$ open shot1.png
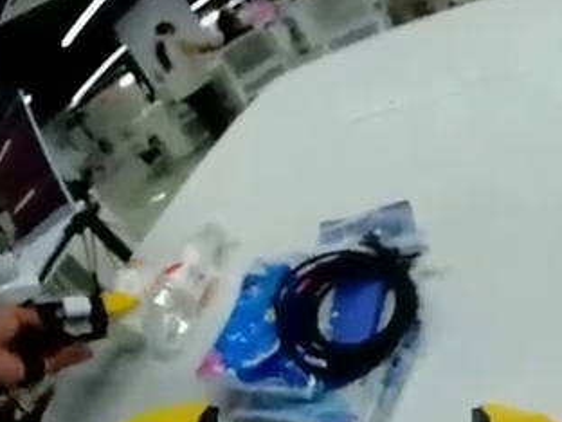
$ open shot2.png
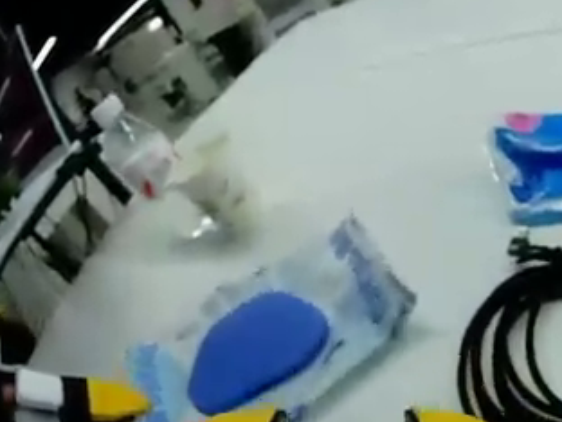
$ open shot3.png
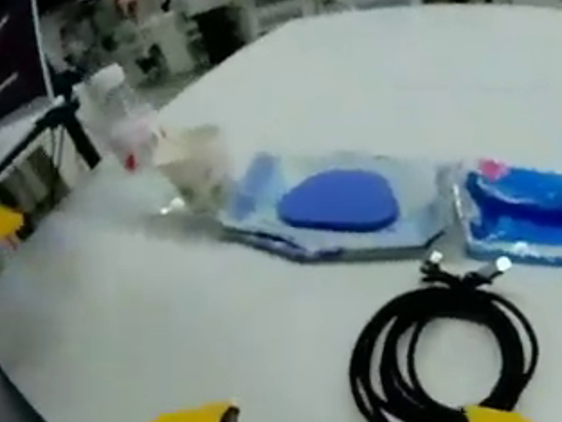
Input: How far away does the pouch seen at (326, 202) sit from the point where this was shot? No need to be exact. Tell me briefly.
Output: 0.3 m.
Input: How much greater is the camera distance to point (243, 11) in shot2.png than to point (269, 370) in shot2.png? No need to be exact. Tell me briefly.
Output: by 2.7 m
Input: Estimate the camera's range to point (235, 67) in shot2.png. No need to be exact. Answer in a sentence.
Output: Point (235, 67) in shot2.png sits about 3.3 m away.
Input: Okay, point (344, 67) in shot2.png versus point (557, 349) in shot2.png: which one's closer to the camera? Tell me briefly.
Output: Should be point (557, 349) in shot2.png.
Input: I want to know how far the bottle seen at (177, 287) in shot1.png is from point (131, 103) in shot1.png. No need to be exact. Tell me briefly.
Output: 4.8 m
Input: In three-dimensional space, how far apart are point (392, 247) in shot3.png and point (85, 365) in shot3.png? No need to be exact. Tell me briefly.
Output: Just about 0.3 m.
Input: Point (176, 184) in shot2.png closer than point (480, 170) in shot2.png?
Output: no
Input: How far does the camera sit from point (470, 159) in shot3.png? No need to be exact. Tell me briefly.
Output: 0.3 m.
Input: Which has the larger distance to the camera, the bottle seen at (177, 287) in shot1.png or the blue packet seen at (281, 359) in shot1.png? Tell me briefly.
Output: The bottle, I'd say.
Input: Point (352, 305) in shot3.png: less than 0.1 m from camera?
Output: no
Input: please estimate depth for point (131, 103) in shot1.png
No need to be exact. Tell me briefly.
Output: About 4.6 m.
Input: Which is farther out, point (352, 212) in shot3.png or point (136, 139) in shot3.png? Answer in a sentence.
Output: Point (136, 139) in shot3.png is deeper.
